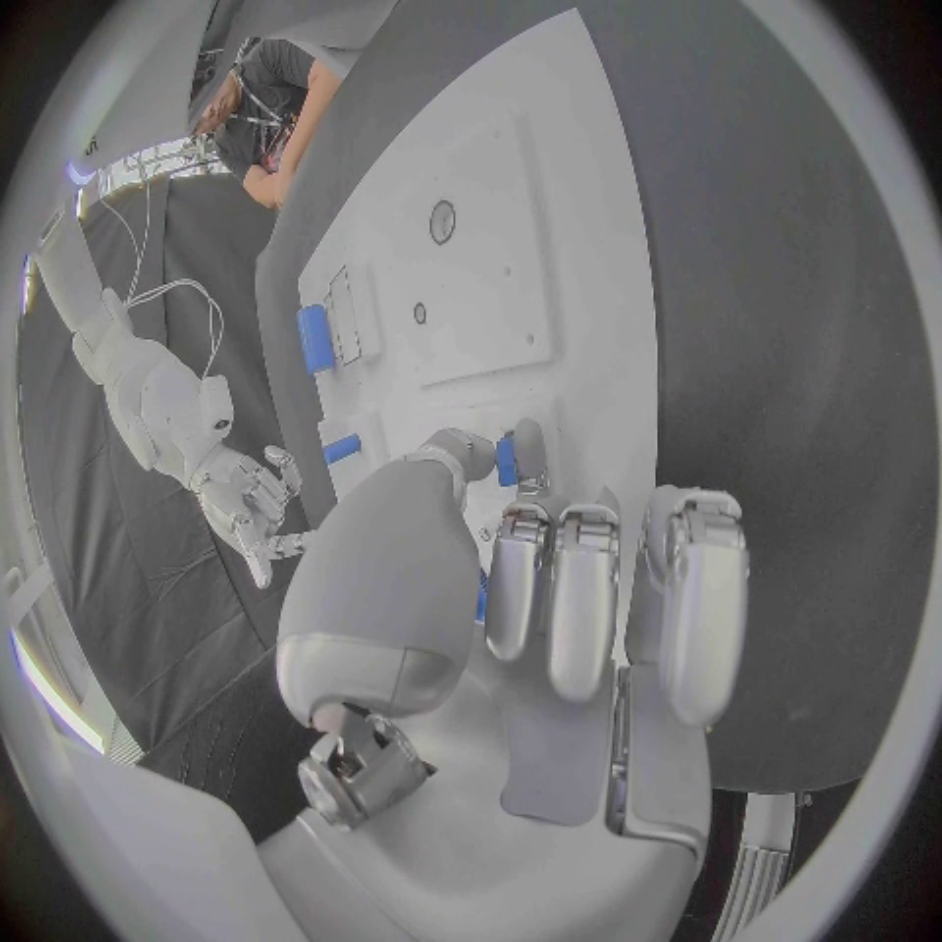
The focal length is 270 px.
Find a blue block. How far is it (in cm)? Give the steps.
Pixel: (313, 322)
Edge pixels: (310, 307), (322, 369)
Apparent span = sqrt((322 - 310)^2 + (369 - 307)^2) = 63 px
True span: about 5.9 cm
Distance from the camera = focal length * true span / apparent span = 270 * 5.9 / 63 = 25.3 cm
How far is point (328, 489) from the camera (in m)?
0.44
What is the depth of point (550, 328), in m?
0.12
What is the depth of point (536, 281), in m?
0.12
